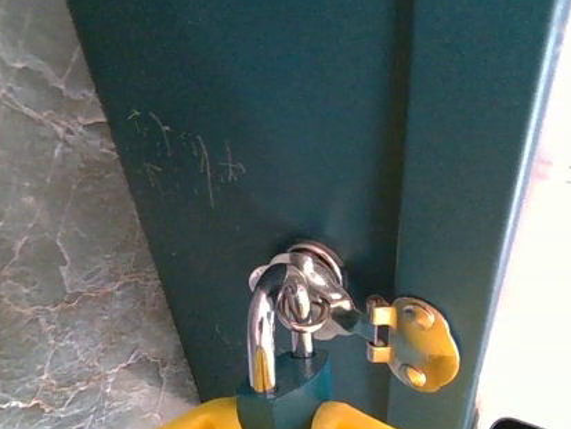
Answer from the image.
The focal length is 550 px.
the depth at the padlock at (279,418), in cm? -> roughly 7.9 centimeters
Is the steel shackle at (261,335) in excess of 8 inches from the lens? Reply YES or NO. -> NO
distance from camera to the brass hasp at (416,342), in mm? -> roughly 87 millimeters
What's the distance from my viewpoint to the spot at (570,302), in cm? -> roughly 68.9 centimeters
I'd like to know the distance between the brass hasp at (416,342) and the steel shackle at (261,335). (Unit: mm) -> roughly 25 millimeters
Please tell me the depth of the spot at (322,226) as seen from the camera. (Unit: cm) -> roughly 8.6 centimeters
